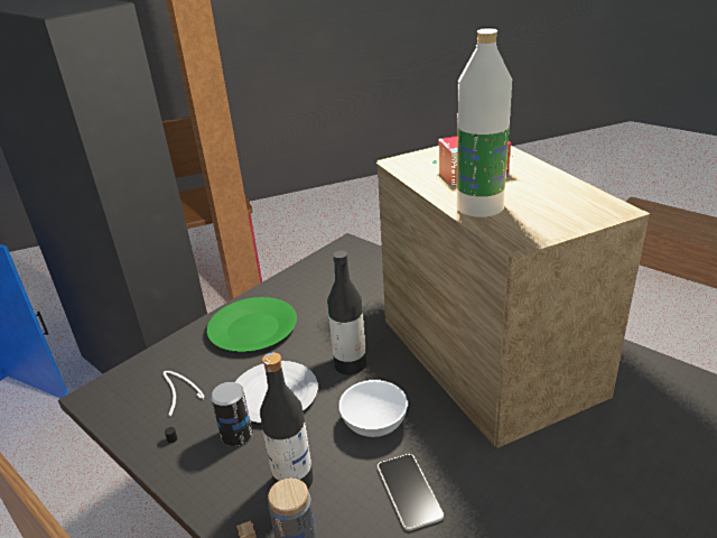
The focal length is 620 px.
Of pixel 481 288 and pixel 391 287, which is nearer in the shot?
pixel 481 288

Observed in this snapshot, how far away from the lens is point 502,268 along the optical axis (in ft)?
3.367

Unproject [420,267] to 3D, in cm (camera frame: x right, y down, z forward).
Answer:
(13.1, -0.4, 131.7)

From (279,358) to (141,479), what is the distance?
43.5cm

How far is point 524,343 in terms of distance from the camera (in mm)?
1115

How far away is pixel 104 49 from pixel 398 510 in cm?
150.7

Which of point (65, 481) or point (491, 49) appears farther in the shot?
point (65, 481)

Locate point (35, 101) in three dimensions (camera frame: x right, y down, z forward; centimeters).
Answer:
(-101.4, -52.6, 195.9)

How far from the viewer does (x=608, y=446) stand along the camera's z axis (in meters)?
1.215

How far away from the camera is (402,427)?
129.2cm

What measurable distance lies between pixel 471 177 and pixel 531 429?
1.734 feet

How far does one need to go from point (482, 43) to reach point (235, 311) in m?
0.973

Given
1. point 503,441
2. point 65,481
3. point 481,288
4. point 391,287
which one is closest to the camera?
point 481,288

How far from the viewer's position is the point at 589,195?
117.1 cm

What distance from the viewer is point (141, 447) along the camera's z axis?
4.237ft

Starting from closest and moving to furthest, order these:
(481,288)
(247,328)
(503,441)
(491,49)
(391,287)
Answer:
(491,49), (481,288), (503,441), (391,287), (247,328)

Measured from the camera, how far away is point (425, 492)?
1142 millimetres

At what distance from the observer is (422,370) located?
143.7 centimetres

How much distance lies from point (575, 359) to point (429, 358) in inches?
12.96

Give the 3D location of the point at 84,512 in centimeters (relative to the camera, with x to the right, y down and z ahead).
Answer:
(-96.1, 85.5, 219.1)

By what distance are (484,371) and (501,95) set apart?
1.655 feet

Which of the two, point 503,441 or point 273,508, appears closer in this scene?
point 273,508

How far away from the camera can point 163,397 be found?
1417mm
